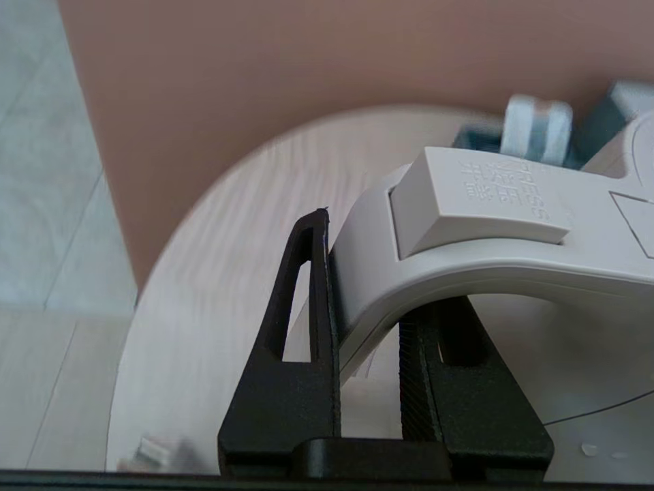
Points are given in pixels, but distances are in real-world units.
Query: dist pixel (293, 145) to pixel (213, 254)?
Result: Close to 14.6 cm.
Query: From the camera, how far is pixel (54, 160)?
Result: Roughly 125.6 cm from the viewpoint.
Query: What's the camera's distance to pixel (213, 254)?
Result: I'd say 34.0 cm.
